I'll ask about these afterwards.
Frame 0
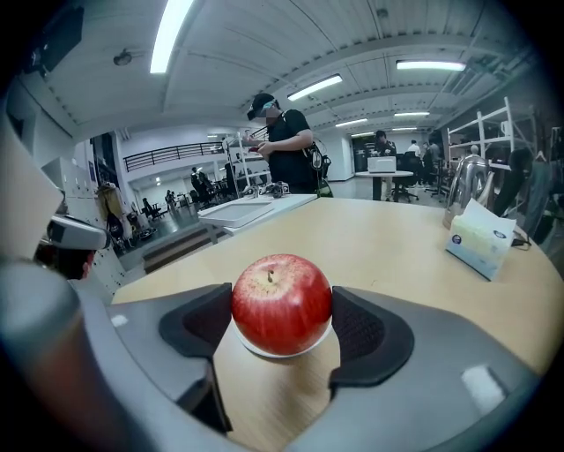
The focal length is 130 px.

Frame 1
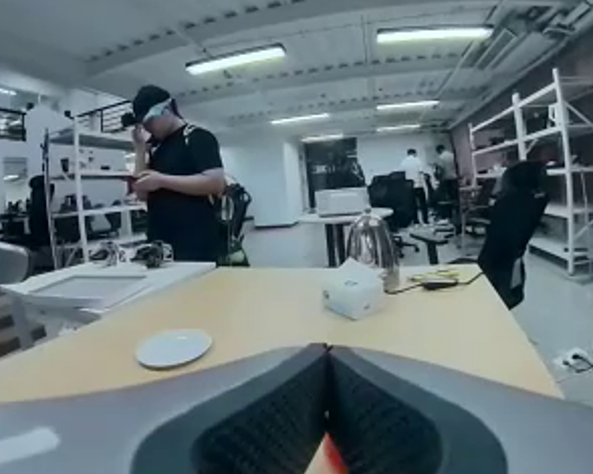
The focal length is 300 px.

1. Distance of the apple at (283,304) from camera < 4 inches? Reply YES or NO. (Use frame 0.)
YES
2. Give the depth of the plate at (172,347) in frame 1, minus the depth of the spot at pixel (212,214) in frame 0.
-6.3 inches
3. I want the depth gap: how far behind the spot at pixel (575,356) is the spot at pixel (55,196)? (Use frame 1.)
73.0 inches
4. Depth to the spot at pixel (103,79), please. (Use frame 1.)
138.5 inches
